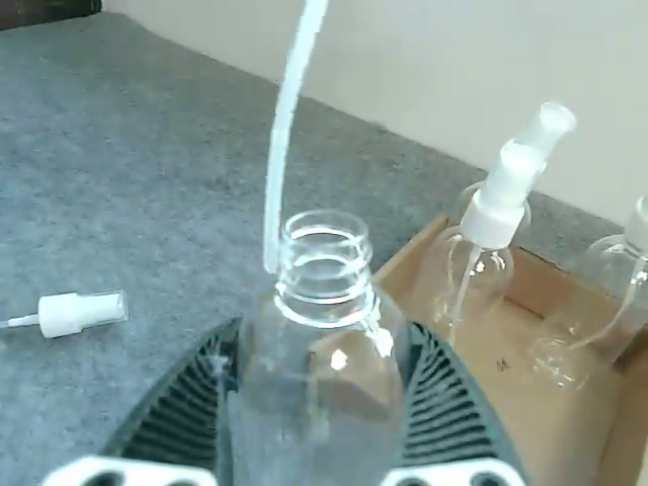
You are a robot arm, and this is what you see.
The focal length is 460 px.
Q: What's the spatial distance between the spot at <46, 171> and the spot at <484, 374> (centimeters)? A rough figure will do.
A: 36 centimetres.
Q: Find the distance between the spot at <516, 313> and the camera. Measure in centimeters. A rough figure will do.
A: 31 centimetres.
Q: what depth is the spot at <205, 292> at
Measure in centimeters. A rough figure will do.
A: 29 centimetres.
